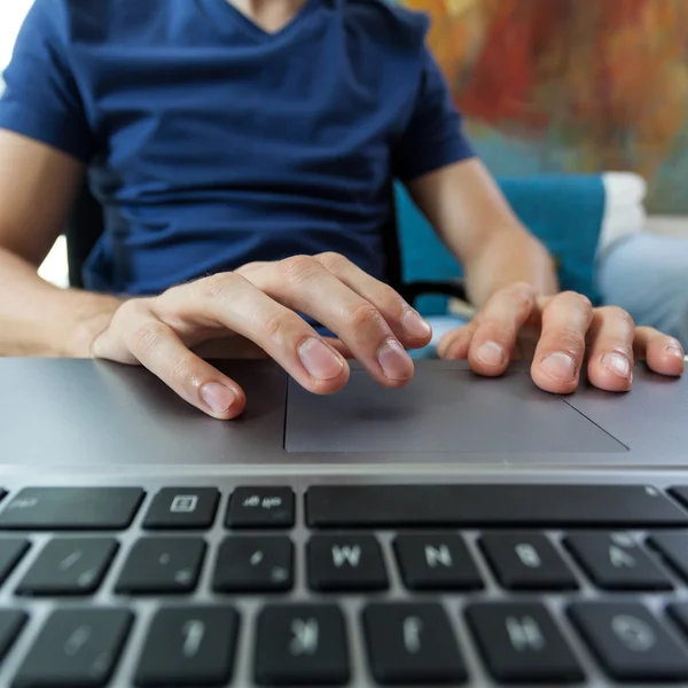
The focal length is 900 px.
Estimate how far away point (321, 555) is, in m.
0.130
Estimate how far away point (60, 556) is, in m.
0.129
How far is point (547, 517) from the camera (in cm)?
13.8
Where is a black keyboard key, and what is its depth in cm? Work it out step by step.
Pixel: (76, 649)
Edge pixels: (13, 685), (133, 617)
Size in pixels = √((133 - 13)² + (685 - 617)²) = 138 px
Real size ≈ 1.8 cm
Depth = focal length · real size / size in pixels = 900 · 1.8 / 138 = 11.7 cm
